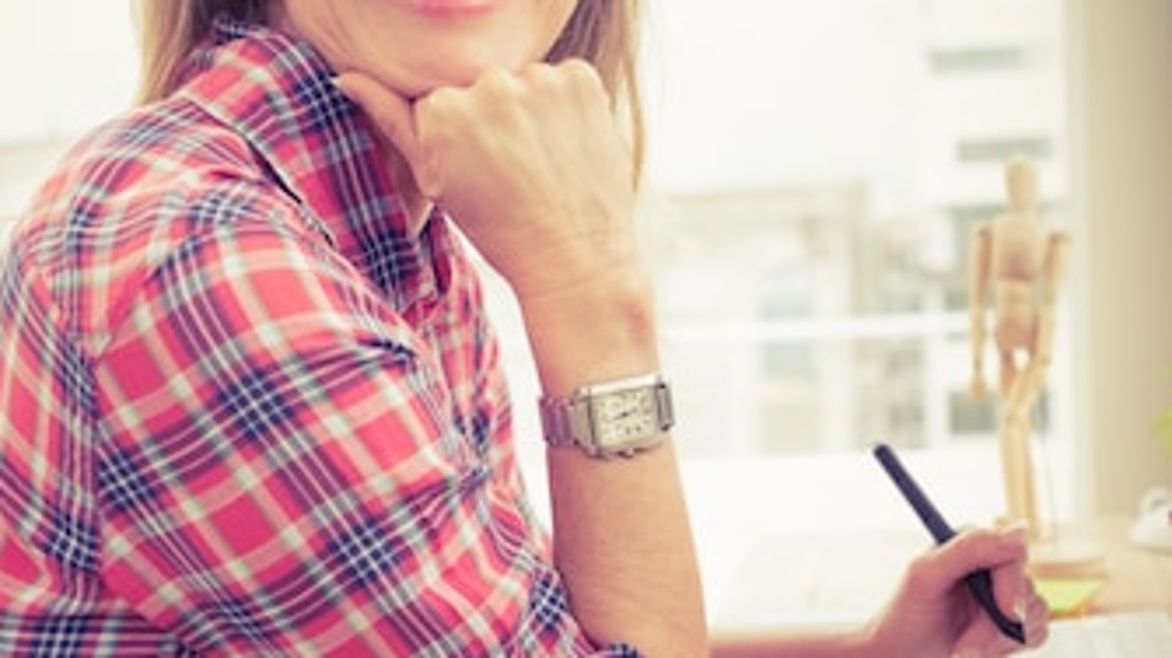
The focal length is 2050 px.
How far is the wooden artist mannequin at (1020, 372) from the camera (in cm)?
188.6
